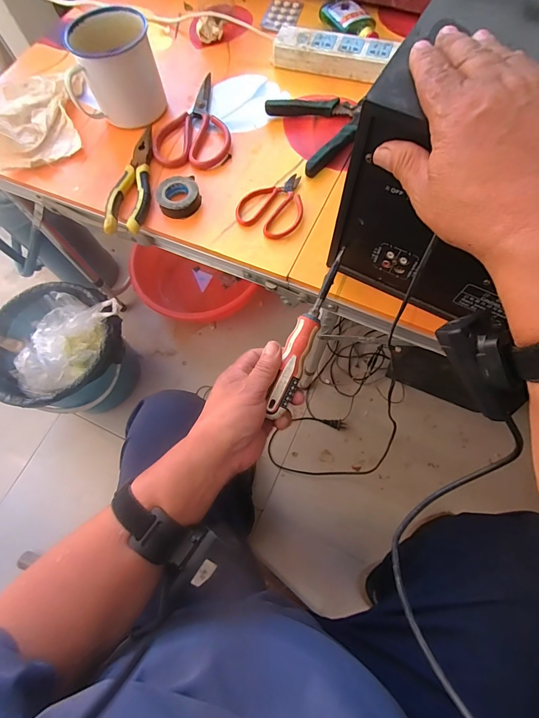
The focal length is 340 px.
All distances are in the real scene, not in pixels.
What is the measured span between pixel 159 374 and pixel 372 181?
0.81 meters

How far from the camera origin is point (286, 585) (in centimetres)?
74.1

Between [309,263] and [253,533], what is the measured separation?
0.66 metres

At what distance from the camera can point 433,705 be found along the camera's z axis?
32.5cm

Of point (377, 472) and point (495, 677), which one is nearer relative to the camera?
point (495, 677)

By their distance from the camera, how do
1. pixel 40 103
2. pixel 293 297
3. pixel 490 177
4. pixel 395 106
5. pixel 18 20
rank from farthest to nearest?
pixel 18 20
pixel 40 103
pixel 293 297
pixel 395 106
pixel 490 177

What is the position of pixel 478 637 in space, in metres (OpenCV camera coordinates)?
(0.204, 0.272, 0.331)

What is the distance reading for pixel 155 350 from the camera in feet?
3.14

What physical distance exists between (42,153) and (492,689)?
2.622ft

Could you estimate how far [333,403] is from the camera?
0.89 meters

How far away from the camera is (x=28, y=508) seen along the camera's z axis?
888mm

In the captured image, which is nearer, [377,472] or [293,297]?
[293,297]

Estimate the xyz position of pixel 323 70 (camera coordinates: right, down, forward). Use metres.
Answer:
(0.081, -0.430, 0.503)

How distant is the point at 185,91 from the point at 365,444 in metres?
0.80

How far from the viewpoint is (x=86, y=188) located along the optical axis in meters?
0.47

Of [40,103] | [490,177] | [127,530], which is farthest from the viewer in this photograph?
[40,103]

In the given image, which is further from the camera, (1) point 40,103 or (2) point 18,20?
(2) point 18,20

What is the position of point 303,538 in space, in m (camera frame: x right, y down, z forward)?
(0.077, 0.411, 0.774)

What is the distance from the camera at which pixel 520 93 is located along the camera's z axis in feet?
0.58

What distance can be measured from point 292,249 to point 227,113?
0.26 m

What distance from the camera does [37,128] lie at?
48.2 centimetres

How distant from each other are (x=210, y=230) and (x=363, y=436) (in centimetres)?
63.7

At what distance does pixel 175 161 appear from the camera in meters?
0.47
